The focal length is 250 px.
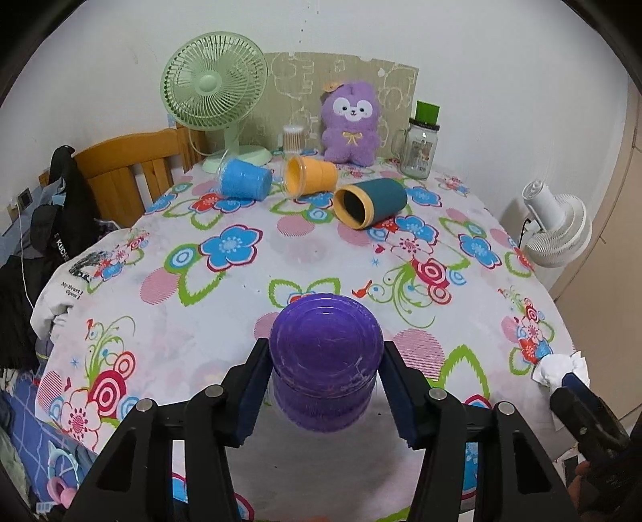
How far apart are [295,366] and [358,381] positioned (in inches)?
1.07

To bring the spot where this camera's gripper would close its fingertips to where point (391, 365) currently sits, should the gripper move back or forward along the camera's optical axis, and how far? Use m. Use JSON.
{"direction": "back", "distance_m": 0.034}

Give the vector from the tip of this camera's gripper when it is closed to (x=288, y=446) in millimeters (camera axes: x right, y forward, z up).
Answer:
(-25, 20, -87)

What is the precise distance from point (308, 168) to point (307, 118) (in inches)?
12.36

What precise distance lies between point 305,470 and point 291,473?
1.0cm

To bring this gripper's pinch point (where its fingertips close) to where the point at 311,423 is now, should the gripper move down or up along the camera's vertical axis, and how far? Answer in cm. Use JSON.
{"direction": "down", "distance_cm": 4.6}

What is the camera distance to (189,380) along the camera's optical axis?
17.8 cm

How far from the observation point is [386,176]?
1.655ft

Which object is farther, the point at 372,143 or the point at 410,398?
the point at 372,143

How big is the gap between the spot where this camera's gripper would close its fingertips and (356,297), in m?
0.130

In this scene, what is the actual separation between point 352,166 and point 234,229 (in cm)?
34.2

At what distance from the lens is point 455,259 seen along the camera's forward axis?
1.025 feet

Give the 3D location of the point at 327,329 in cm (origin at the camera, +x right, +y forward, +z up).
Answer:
(0.2, 11.0, -2.3)

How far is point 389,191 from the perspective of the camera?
1.108 feet

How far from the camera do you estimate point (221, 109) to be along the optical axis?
360 millimetres

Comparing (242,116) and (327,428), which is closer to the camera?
(327,428)

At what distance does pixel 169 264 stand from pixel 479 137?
82.3 centimetres

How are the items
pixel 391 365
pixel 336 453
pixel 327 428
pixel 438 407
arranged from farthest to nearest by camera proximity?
pixel 336 453, pixel 327 428, pixel 391 365, pixel 438 407

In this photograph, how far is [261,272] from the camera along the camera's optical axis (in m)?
0.273

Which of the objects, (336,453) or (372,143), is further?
(372,143)

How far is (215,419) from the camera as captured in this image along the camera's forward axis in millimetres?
66

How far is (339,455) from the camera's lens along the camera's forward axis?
0.483ft

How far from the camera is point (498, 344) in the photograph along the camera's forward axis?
216 mm

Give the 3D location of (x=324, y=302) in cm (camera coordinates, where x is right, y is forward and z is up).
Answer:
(0.1, 12.1, -1.1)

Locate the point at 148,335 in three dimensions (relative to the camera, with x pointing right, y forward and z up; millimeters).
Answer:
(-179, 202, -56)

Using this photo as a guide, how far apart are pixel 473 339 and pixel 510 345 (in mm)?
55

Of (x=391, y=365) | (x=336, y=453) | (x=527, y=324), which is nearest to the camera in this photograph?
(x=391, y=365)
